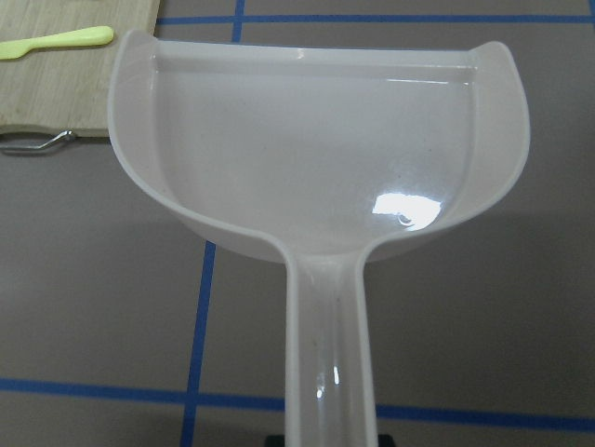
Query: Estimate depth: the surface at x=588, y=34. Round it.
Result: Roughly 45 cm.
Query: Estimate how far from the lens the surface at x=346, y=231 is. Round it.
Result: Roughly 23 cm.
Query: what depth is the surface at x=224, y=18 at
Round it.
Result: Roughly 49 cm.
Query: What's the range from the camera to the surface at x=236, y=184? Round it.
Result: Roughly 24 cm.
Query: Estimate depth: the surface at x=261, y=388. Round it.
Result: Roughly 36 cm.
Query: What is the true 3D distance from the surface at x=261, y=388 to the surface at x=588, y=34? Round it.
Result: Roughly 48 cm.
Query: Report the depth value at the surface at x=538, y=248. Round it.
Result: Roughly 39 cm.
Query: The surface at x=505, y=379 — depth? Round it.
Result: Roughly 35 cm.
